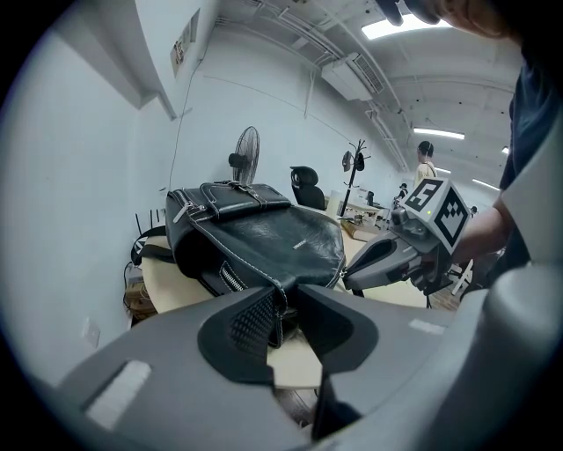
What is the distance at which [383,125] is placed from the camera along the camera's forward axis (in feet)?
7.878

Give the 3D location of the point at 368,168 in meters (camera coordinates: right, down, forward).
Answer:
(2.233, -1.403, 2.960)

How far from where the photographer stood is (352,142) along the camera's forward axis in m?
2.446

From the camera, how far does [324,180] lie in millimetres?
2315

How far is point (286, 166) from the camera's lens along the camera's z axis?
186.6 centimetres

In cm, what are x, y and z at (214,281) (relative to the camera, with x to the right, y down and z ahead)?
(-9.3, 8.0, 16.0)

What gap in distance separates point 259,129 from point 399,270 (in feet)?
6.308

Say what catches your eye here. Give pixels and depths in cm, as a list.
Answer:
- fan (246,154): 139.0 cm
- office chair (305,186): 102.6 cm
- coat stand (354,167): 168.7 cm
- black leather bag (264,233): 19.4 cm
- round light-wood bench (171,277): 18.1 cm

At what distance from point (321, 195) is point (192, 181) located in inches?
53.19

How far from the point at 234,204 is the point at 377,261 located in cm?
23.1

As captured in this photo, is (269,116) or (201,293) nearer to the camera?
(201,293)

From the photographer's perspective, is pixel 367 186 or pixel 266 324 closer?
pixel 266 324

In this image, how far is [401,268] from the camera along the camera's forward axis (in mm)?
127

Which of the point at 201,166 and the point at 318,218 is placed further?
the point at 201,166

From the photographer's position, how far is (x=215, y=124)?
4.000 ft

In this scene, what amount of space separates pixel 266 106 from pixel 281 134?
0.447 metres

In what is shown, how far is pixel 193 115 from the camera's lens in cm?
106.0

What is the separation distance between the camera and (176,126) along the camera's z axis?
985 millimetres
